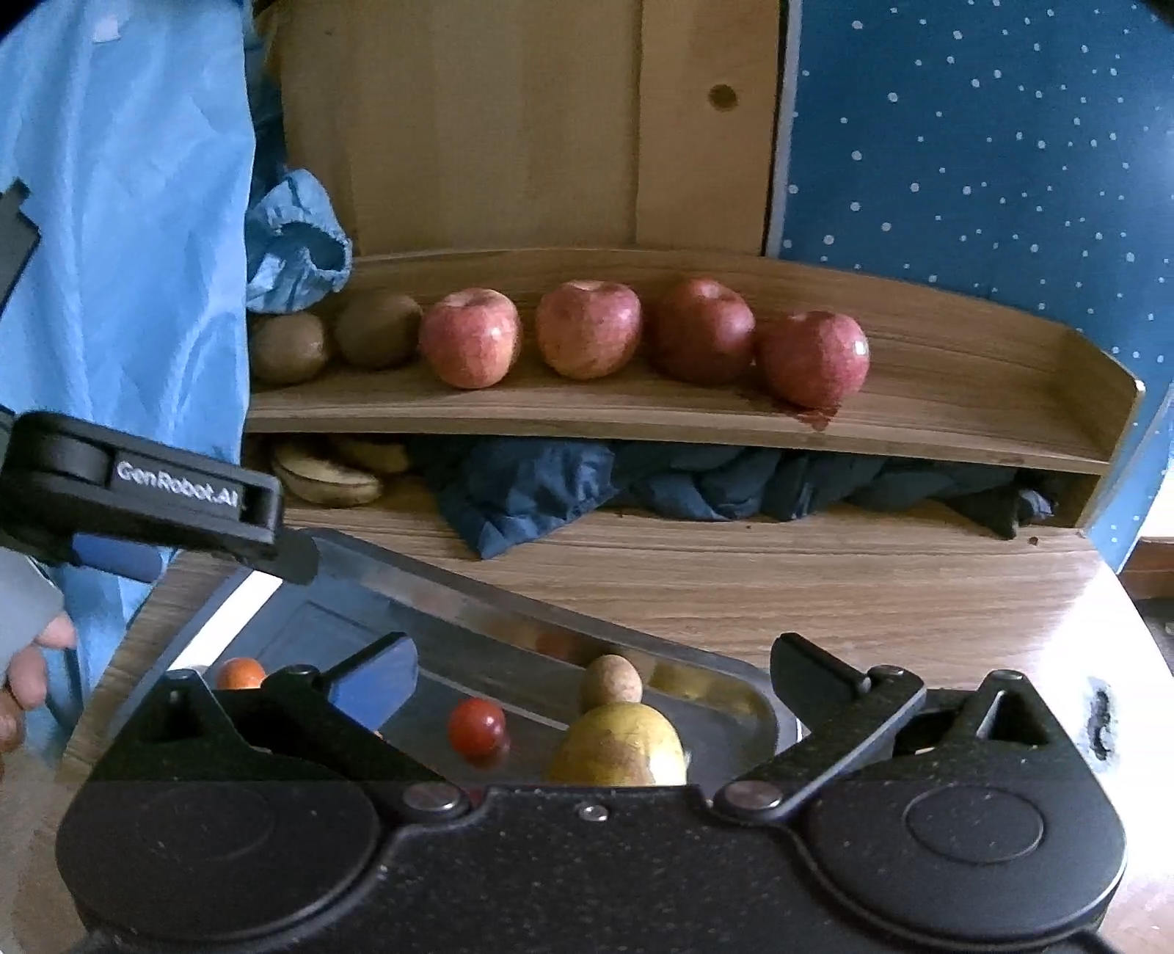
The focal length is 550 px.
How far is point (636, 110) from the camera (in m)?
0.293
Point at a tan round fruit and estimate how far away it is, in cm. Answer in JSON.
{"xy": [611, 679], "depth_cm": 22.8}
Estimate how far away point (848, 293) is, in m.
0.344
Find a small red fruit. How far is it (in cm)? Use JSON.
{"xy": [475, 725], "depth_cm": 21.2}
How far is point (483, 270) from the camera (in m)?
0.353
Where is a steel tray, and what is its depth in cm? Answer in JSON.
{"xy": [514, 624], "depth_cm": 26.5}
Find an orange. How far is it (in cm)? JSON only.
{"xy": [239, 672], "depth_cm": 21.2}
